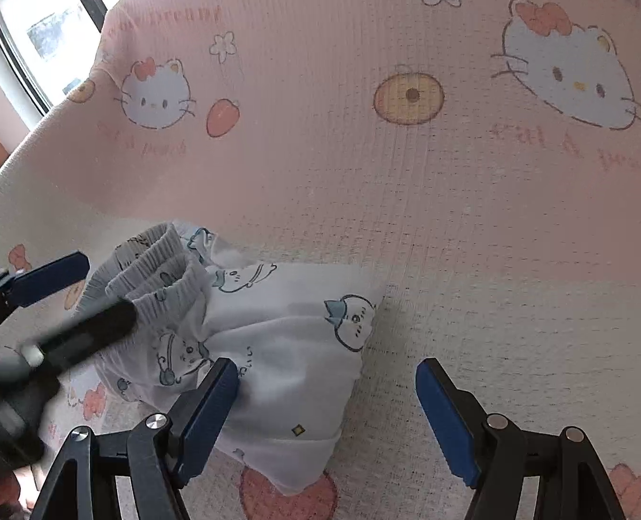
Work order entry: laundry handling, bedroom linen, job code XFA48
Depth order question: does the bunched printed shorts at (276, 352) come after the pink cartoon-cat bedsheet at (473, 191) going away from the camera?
Nope

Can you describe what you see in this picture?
Black and blue gripper fingers are near a bunched white printed garment lying on a pink and cream sheet with cartoon cats on it.

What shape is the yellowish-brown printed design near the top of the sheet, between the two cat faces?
Roughly round or oval

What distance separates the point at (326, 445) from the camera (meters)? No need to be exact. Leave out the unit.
0.11

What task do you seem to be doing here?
It looks like handling or folding a small piece of clothing on a bed.

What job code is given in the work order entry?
XFA48

